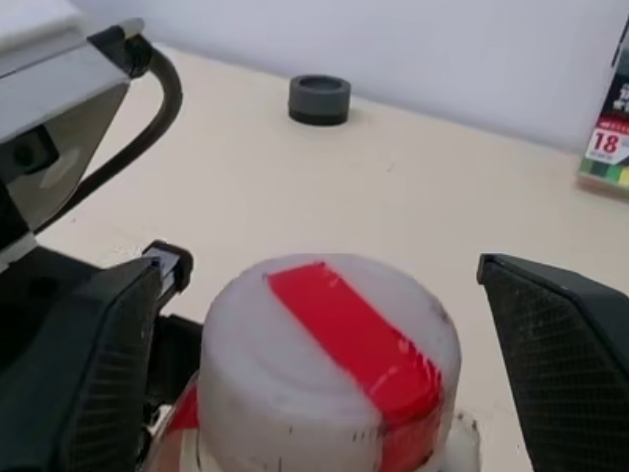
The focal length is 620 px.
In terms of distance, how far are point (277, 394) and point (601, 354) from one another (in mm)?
44

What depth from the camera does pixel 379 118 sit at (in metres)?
0.687

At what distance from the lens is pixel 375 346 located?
101 mm

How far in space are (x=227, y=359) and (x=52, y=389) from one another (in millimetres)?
38

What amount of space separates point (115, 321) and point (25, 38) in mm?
62

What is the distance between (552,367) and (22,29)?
0.333 feet

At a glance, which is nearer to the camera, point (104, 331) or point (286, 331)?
point (104, 331)

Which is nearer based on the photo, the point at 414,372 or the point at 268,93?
the point at 414,372

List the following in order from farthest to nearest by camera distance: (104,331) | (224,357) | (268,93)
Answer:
(268,93)
(224,357)
(104,331)

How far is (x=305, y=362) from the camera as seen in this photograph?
0.320ft

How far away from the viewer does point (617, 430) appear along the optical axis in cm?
7.0

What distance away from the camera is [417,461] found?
9.8 cm

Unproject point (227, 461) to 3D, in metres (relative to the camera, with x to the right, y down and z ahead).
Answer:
(-0.014, 0.036, 0.099)

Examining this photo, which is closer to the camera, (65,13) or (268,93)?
(65,13)

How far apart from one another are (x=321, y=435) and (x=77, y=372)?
3.9 centimetres

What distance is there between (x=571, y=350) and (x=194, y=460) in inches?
2.50

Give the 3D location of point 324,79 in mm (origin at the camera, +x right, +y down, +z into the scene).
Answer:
(11, -172, 681)

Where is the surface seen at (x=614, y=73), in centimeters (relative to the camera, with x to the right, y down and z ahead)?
(26.1, -14.3, 56.1)

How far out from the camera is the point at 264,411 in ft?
0.301

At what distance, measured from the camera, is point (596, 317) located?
7.8cm

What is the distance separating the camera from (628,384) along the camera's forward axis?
0.227 feet

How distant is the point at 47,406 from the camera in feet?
0.200

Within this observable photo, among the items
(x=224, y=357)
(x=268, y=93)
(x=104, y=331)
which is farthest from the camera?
(x=268, y=93)
